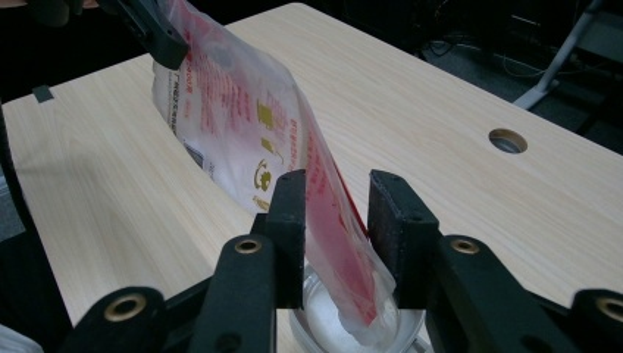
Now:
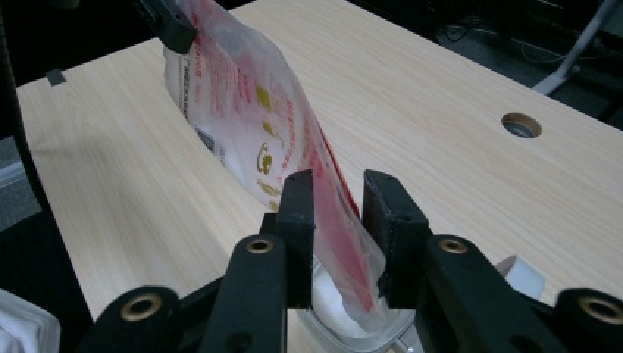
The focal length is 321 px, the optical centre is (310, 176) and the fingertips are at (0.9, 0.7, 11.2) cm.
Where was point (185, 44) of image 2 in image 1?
[176, 60]
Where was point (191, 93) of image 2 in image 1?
[180, 108]
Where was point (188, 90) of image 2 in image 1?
[177, 105]
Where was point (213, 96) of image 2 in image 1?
[204, 112]
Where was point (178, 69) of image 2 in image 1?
[168, 84]
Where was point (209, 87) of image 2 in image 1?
[200, 103]
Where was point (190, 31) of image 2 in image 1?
[181, 47]
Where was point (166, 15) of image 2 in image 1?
[158, 31]
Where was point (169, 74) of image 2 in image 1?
[158, 89]
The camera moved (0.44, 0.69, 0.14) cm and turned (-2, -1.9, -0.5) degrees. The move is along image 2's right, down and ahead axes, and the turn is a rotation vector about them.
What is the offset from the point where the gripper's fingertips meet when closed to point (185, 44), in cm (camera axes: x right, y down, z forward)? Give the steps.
Same point in image 1: (176, 60)
Lens distortion: small
Corrected for the turn = (176, 60) rotated by (2, 1.9, 0.5) degrees = (188, 48)
Shift in y = 48 - 44 = 4 px, too small to triangulate
Depth by eye ≈ 18.7 cm
Right of the camera = (x - centre x) × depth / focal length = (185 - 310) × 18.7 / 321 = -7.3 cm
Down from the camera = (y - centre y) × depth / focal length = (44 - 176) × 18.7 / 321 = -7.7 cm
Offset = (right, down, depth) - fingertips = (-7.3, -7.7, 18.7) - (0.9, 0.7, 11.2) = (-8.2, -8.4, 7.5) cm
Would closing now pinch that exact spot? no
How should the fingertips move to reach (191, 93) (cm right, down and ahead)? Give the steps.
Same point in image 1: (180, 108)
Lens distortion: small
Corrected for the turn = (180, 108) rotated by (2, 1.9, 0.5) degrees = (192, 96)
Shift in y = 96 - 93 = 3 px, too small to triangulate
Depth by eye ≈ 20.3 cm
Right of the camera = (x - centre x) × depth / focal length = (191 - 310) × 20.3 / 321 = -7.5 cm
Down from the camera = (y - centre y) × depth / focal length = (93 - 176) × 20.3 / 321 = -5.2 cm
Offset = (right, down, depth) - fingertips = (-7.5, -5.2, 20.3) - (0.9, 0.7, 11.2) = (-8.4, -5.9, 9.1) cm
Would closing now pinch that exact spot? no
